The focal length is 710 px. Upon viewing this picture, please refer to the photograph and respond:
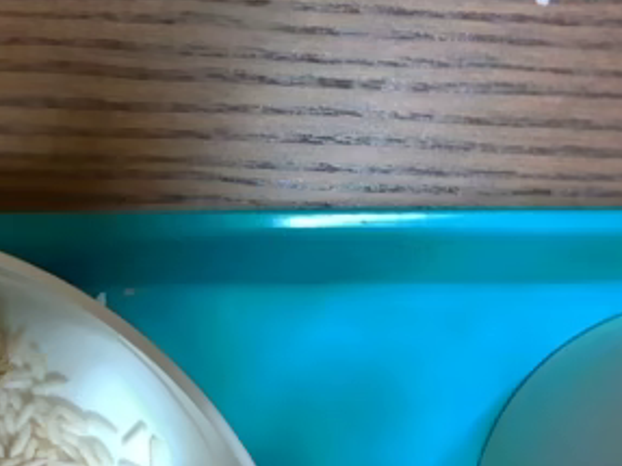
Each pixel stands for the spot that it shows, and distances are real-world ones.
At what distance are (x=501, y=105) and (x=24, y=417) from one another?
104 mm

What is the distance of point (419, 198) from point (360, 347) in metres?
0.030

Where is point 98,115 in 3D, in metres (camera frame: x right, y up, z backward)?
(-0.039, 0.021, -0.126)

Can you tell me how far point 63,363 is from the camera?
118 mm

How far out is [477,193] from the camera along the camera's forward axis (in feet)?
0.457

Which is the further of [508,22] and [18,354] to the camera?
[508,22]

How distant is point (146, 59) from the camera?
0.416 ft

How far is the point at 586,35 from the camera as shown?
0.463 feet

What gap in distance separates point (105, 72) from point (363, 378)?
7.4 centimetres

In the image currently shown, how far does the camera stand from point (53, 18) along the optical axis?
123 mm

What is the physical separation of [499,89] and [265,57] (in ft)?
0.142

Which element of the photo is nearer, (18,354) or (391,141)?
(18,354)

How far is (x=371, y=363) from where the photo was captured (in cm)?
13.4

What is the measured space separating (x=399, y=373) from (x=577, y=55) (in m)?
0.066

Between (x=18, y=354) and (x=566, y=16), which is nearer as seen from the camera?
(x=18, y=354)

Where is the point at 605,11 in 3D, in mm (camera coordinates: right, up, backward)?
(52, 39, -141)

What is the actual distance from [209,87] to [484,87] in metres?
0.050

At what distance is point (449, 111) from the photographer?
0.451ft

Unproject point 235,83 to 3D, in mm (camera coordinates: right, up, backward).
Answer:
(-14, 27, -130)

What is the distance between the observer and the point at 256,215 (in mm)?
124

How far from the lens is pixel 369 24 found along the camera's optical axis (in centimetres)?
13.4
